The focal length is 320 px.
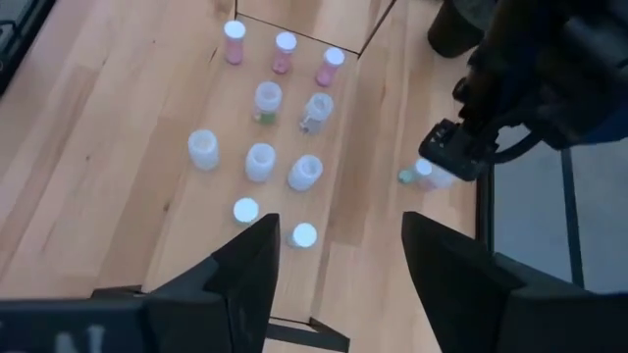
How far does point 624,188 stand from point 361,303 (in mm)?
2305

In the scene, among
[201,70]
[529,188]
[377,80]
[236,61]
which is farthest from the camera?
[529,188]

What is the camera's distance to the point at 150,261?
0.40 m

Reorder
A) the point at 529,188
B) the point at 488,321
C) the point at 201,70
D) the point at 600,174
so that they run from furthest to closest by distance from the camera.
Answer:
the point at 600,174 > the point at 529,188 > the point at 201,70 > the point at 488,321

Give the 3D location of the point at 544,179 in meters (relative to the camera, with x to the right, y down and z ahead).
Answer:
(1.296, 0.014, 1.765)

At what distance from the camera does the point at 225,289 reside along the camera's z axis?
2.37 inches

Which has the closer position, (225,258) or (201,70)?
(225,258)

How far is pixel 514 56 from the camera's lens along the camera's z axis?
9.76 inches

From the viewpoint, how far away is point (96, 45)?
46.1cm

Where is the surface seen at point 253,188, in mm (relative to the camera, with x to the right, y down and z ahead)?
(-75, 15, 416)

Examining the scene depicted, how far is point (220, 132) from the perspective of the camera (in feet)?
1.40

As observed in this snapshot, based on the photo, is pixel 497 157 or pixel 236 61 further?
pixel 236 61

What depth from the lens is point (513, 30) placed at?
0.24 m

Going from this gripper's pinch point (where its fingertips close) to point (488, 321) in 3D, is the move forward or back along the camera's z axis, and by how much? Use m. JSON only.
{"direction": "back", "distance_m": 0.044}

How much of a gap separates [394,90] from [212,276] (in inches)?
21.93

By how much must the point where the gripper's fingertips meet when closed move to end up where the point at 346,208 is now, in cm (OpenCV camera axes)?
(4.3, 2.8, 37.5)

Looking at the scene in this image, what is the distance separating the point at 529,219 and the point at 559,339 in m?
1.97

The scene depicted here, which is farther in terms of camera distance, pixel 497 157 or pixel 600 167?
pixel 600 167

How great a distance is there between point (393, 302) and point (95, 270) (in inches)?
15.57

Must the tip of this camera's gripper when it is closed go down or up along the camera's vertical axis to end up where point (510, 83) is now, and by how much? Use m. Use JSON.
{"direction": "up", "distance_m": 0.097}

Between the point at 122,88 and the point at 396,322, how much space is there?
515mm

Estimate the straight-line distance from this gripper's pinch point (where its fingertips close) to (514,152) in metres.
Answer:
0.24

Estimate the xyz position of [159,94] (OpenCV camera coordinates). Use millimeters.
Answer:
(-221, -120, 463)

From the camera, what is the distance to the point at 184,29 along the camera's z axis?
1.642 feet

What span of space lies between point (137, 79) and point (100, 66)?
5.4 centimetres

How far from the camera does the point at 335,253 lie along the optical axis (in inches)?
18.19

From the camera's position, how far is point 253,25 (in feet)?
1.58
